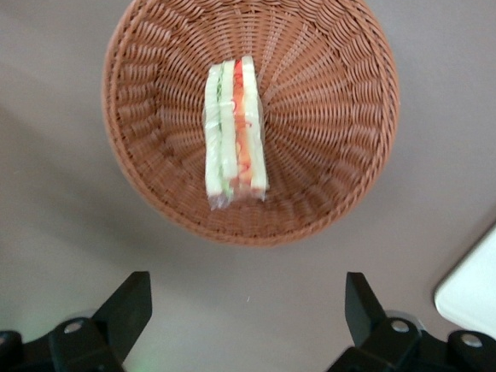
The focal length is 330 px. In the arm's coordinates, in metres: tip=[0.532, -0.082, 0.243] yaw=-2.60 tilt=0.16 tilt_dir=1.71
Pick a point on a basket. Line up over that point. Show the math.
Basket: at (341, 73)
Where the gripper would land: (269, 186)
Error right in the image ≈ 0.072 m
Error up in the image ≈ 0.089 m
Image right, in the arm's axes = (cos(yaw), sin(yaw)) = (cos(-2.60), sin(-2.60)) = (-0.857, -0.516)
Image up, in the arm's axes = (-sin(yaw), cos(yaw)) = (0.516, -0.857)
Move = error right * image right + error up * image up = 0.072 * (-0.857, -0.516) + 0.089 * (0.516, -0.857) = (-0.016, -0.113) m
New position = tip + move = (0.532, -0.082) + (-0.016, -0.113) = (0.516, -0.195) m
Length of the move = sqrt((-0.016)^2 + (-0.113)^2) = 0.114 m
Lined up to begin with (within 0.02 m)? 0.114 >= 0.02, so no
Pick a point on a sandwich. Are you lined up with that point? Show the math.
Sandwich: at (233, 132)
Where the gripper would land: (269, 186)
Error right in the image ≈ -0.031 m
Error up in the image ≈ 0.043 m
Image right, in the arm's axes = (cos(yaw), sin(yaw)) = (cos(-2.60), sin(-2.60)) = (-0.857, -0.516)
Image up, in the arm's axes = (-sin(yaw), cos(yaw)) = (0.516, -0.857)
Move = error right * image right + error up * image up = -0.031 * (-0.857, -0.516) + 0.043 * (0.516, -0.857) = (0.049, -0.021) m
New position = tip + move = (0.532, -0.082) + (0.049, -0.021) = (0.581, -0.103) m
Length of the move = sqrt(0.049^2 + (-0.021)^2) = 0.053 m
Lined up (within 0.02 m)? 0.053 >= 0.02, so no
